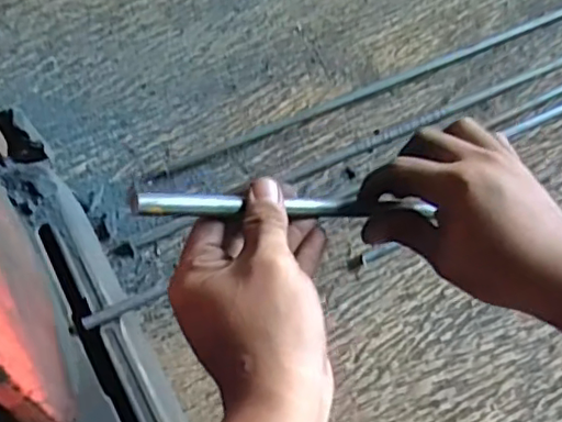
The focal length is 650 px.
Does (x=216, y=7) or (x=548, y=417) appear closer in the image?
(x=548, y=417)

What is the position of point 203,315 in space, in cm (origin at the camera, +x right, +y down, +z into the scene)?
(-3.8, 5.1, 31.7)

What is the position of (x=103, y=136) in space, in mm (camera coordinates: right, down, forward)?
(-219, -92, 803)

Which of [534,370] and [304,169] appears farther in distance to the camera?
[304,169]

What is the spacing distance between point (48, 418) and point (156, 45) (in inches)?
25.77

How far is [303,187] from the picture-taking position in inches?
29.84

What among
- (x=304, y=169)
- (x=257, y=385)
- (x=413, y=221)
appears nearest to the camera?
(x=257, y=385)

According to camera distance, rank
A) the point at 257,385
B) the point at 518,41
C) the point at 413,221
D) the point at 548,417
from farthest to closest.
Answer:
1. the point at 518,41
2. the point at 548,417
3. the point at 413,221
4. the point at 257,385

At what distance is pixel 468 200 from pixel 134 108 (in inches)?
22.39

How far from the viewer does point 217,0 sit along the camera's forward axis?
2.982 feet

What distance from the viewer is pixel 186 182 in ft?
2.52

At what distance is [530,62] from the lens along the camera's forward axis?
82.9 centimetres

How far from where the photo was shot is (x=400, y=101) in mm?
808

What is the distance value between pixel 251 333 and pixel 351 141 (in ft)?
1.68

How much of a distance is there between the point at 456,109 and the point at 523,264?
490mm

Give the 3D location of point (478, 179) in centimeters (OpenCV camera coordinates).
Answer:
(10.6, -1.7, 35.0)

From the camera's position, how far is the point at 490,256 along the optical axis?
348 millimetres

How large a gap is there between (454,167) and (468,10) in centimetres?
60.3

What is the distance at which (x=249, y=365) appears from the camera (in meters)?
0.30

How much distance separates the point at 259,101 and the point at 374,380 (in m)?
0.37

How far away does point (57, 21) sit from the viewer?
2.964 ft

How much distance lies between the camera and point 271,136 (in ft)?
2.61

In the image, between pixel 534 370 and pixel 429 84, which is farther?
pixel 429 84
